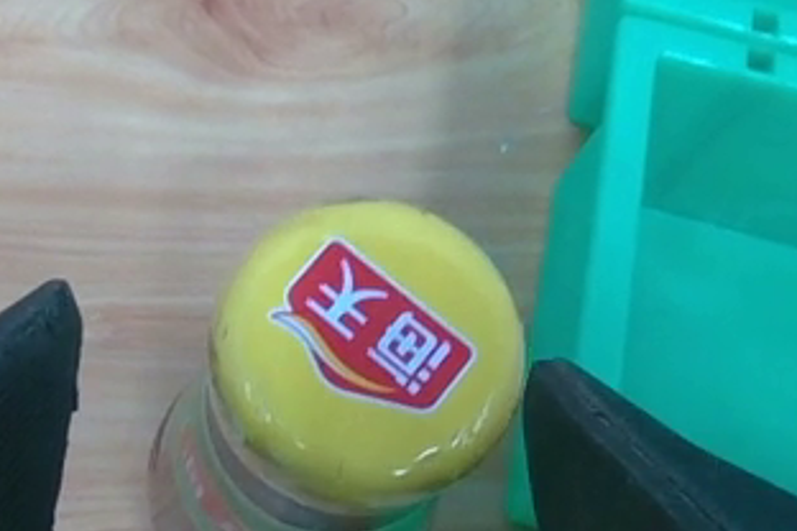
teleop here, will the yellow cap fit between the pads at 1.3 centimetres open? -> no
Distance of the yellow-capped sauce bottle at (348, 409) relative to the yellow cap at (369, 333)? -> 0.8 centimetres
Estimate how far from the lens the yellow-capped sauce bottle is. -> 11.0 centimetres
